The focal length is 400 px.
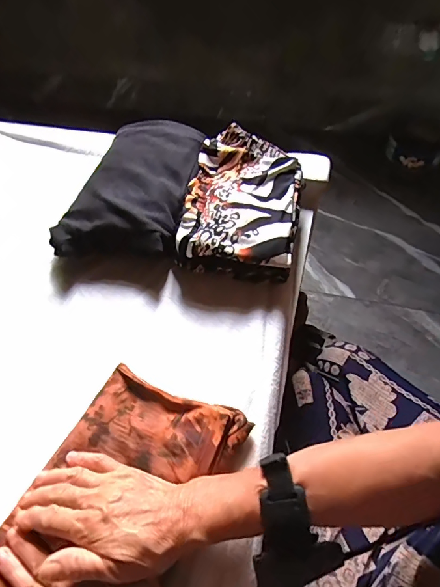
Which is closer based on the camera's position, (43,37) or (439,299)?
(439,299)

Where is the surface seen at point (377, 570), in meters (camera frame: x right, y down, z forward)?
(0.154, 0.270, 0.387)

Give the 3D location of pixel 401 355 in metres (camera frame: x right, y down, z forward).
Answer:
(0.492, 0.169, 1.079)

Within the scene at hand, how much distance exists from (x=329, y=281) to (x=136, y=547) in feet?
3.414

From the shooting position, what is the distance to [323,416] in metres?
0.530

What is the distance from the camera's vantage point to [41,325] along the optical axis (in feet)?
1.662

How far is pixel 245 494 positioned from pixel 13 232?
505mm

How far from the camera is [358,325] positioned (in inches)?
44.34

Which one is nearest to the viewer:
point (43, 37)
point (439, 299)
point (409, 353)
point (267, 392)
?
point (267, 392)

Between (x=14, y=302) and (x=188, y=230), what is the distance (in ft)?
0.829

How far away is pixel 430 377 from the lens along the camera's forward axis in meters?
1.052

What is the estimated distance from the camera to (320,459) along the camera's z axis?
1.062 ft

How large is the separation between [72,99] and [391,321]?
1.677 metres

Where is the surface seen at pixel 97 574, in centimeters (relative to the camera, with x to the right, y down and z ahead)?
(-9.1, 20.9, 29.6)

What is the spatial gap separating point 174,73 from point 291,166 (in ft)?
4.505

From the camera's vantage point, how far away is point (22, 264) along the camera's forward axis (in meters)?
0.563

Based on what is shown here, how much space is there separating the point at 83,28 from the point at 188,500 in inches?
72.25

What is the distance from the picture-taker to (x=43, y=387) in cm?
46.9

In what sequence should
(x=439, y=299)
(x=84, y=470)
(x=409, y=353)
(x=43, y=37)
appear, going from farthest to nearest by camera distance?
(x=43, y=37)
(x=439, y=299)
(x=409, y=353)
(x=84, y=470)

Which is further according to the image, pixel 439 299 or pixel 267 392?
pixel 439 299

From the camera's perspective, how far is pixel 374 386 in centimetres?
60.0

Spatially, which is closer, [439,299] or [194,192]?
[194,192]

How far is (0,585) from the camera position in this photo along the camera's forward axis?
1.071 feet
